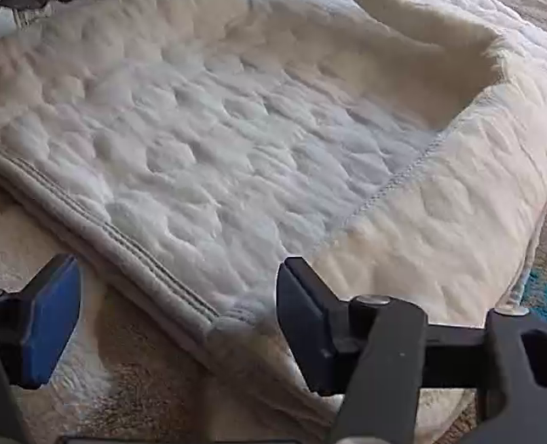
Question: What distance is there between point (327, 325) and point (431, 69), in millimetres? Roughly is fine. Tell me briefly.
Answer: It's about 237 mm.

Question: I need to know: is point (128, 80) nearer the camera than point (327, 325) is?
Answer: No

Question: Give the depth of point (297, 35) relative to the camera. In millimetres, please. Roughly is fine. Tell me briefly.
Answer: It's roughly 329 mm from the lens.

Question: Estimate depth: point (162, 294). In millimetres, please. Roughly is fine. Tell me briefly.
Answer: Its depth is about 187 mm.

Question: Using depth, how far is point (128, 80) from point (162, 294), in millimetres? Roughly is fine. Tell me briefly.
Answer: Estimated: 119 mm.

